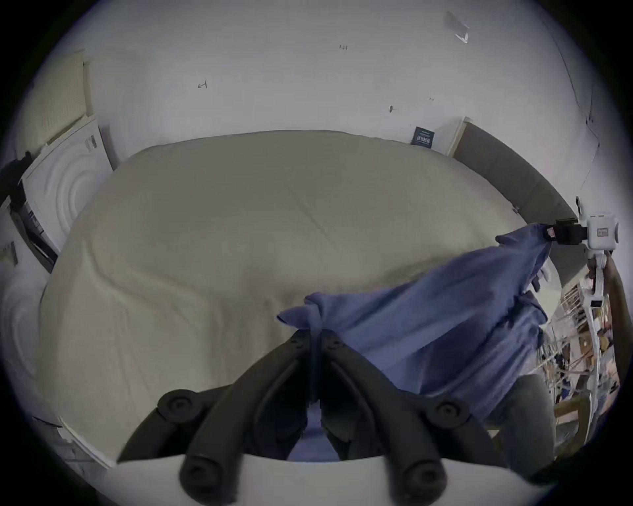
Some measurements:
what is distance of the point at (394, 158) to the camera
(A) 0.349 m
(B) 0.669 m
(B)
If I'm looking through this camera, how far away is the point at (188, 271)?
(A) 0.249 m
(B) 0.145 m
(A)
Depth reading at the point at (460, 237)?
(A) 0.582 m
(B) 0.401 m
(B)
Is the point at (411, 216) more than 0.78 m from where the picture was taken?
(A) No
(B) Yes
(A)
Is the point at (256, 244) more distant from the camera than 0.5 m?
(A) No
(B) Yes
(A)
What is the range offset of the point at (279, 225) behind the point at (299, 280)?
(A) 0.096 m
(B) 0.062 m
(B)
